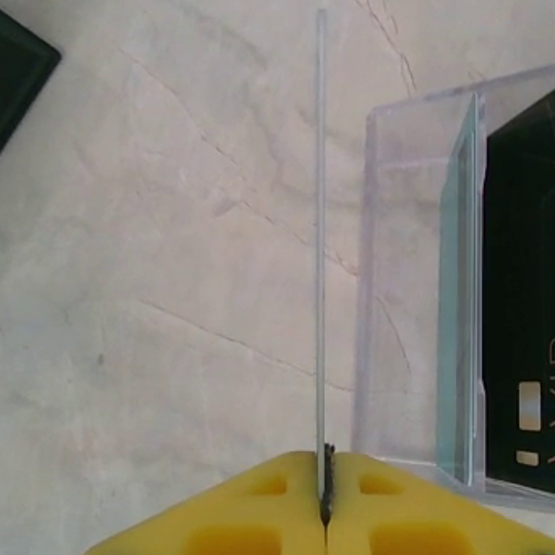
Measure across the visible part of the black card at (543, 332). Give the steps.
Physical size ≈ 9.0 cm
Edge pixels: (535, 105), (549, 490)
Size in the image = √((549 − 535)² + (490 − 105)²) = 385 px
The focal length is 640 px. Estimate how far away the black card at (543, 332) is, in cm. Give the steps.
Depth = focal length × physical size / size in the image = 640 × 9.0 / 385 = 15.0 cm
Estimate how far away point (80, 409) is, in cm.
26.2
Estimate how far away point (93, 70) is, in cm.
30.8
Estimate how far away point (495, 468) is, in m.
0.157
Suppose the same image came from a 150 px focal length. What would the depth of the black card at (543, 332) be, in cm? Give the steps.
Depth = focal length × physical size / size in the image = 150 × 9.0 / 385 = 3.5 cm
